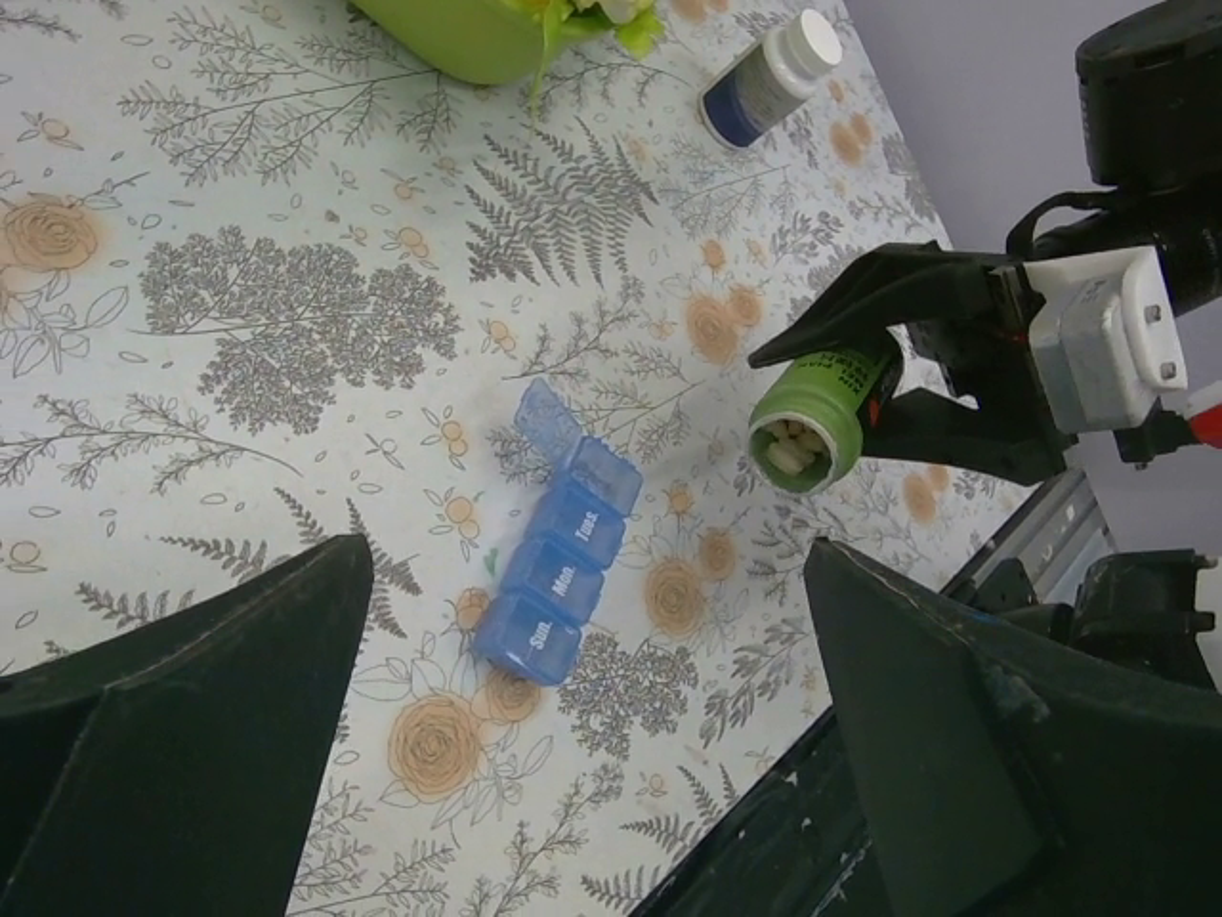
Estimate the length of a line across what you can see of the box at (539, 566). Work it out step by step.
Real size ≈ 11.4 cm
Edge pixels: (506, 668), (584, 434)
Size in pixels = sqrt((584 - 506)^2 + (668 - 434)^2) = 247 px
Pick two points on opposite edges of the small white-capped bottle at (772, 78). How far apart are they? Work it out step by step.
Real size ≈ 4.6 cm
Edge pixels: (749, 54), (799, 107)
Size in pixels = sqrt((799 - 749)^2 + (107 - 54)^2) = 73 px
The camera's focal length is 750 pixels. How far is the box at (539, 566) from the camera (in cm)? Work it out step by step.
Distance = focal length * real size / size in pixels = 750 * 11.4 / 247 = 34.6 cm
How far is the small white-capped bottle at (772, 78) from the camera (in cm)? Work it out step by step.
Distance = focal length * real size / size in pixels = 750 * 4.6 / 73 = 47.3 cm
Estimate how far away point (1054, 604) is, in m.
0.505
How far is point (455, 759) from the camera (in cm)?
30.4
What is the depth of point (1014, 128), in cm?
66.2
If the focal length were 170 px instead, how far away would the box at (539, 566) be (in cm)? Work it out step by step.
Distance = focal length * real size / size in pixels = 170 * 11.4 / 247 = 7.8 cm
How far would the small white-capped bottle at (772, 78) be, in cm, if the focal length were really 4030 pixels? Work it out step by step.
Distance = focal length * real size / size in pixels = 4030 * 4.6 / 73 = 253.9 cm
